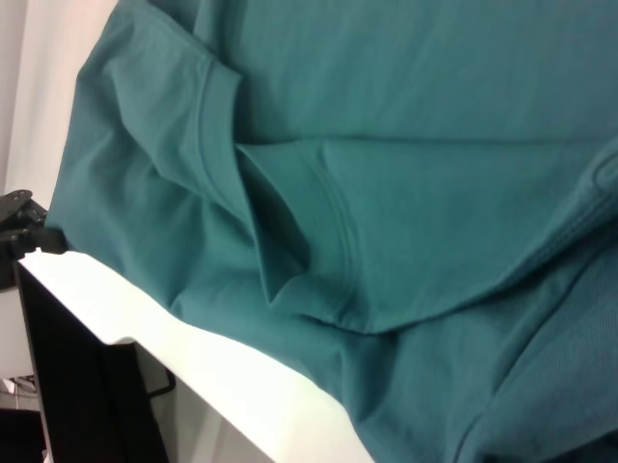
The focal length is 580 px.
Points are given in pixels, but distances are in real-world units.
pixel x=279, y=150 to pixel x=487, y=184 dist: 0.122 m
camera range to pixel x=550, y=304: 0.205 m
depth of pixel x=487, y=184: 0.224 m
